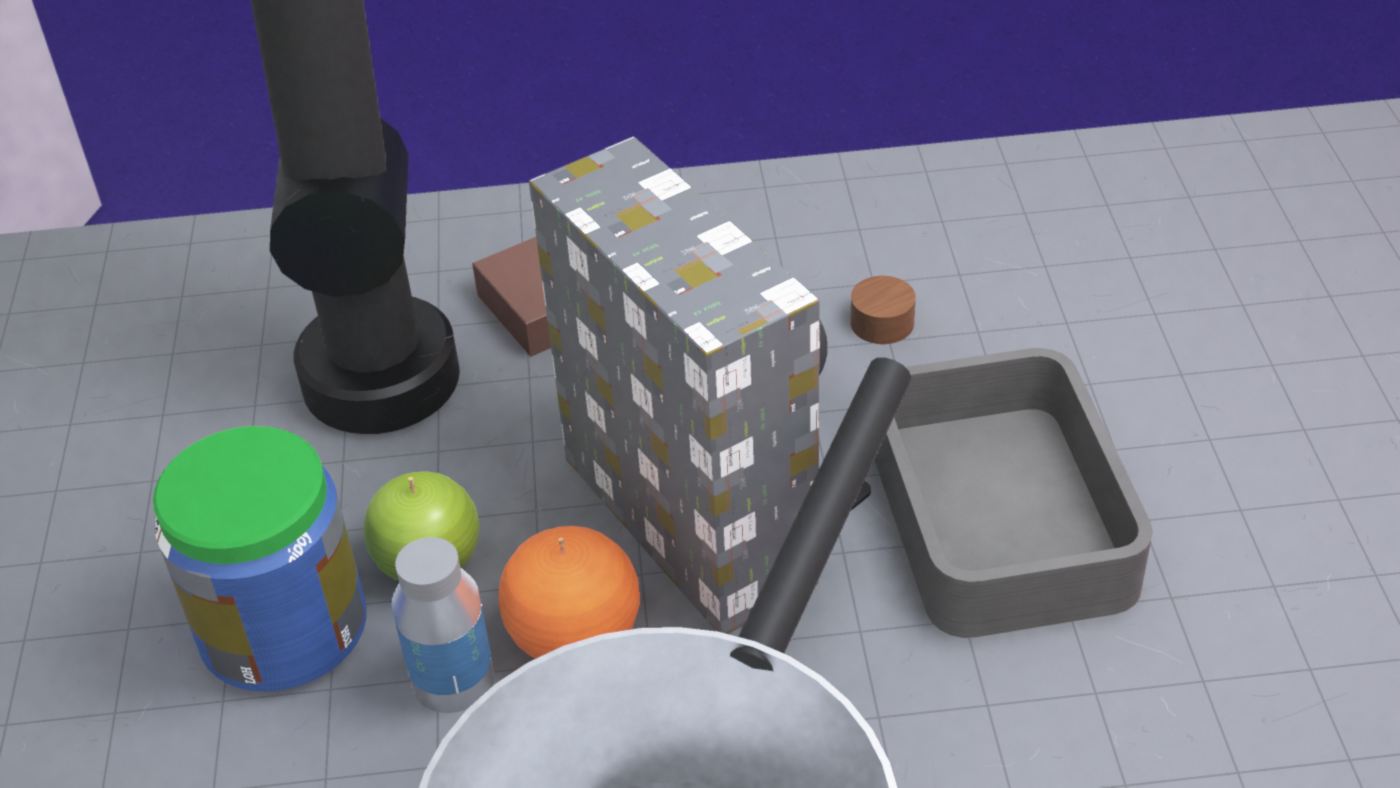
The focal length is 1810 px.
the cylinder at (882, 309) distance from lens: 109 cm
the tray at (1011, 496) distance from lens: 100 cm
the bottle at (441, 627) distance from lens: 87 cm
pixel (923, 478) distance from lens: 102 cm
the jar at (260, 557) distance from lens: 86 cm
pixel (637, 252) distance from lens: 86 cm
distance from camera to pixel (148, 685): 94 cm
